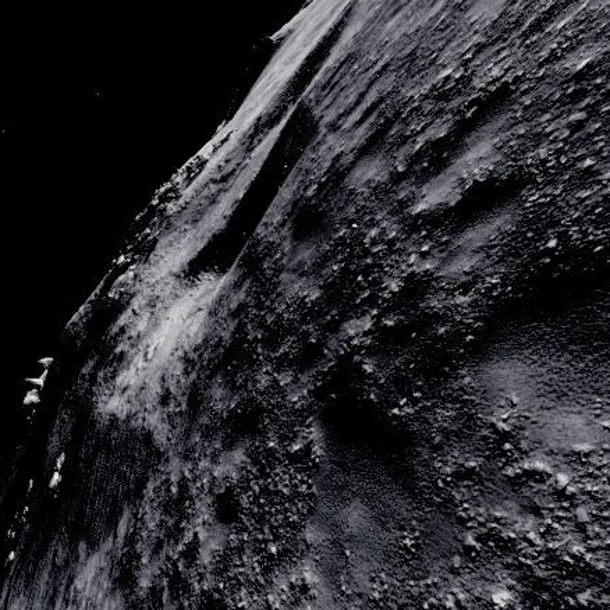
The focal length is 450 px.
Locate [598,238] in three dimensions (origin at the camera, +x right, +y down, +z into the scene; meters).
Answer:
(1.51, -0.35, 2.43)

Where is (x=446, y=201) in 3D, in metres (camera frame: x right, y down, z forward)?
(1.17, -0.87, 3.83)

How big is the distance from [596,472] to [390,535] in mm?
1280

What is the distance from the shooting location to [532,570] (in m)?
2.01

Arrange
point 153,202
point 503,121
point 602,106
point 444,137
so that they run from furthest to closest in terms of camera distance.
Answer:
point 153,202 > point 444,137 > point 503,121 > point 602,106

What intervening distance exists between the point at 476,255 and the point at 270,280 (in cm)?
458

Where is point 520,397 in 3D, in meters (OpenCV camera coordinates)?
(1.11, 0.48, 2.43)

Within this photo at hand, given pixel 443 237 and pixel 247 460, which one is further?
pixel 247 460

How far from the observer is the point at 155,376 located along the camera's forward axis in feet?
42.0

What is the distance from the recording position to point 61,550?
13.2 m

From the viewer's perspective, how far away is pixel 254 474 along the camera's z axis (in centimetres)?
479

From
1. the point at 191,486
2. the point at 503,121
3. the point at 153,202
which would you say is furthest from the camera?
the point at 153,202

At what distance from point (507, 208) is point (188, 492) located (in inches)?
221

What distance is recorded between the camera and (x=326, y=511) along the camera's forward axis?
11.2 feet

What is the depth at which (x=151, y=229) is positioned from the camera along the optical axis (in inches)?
1365

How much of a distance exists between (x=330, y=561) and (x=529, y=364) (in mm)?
1909

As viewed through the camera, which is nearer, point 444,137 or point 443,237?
point 443,237

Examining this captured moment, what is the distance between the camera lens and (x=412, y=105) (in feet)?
18.0

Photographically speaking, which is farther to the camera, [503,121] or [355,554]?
[503,121]

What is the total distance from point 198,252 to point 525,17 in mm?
18928

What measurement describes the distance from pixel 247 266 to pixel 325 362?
5.51 meters

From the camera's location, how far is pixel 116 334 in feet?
83.8

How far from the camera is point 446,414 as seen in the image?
2.81 metres
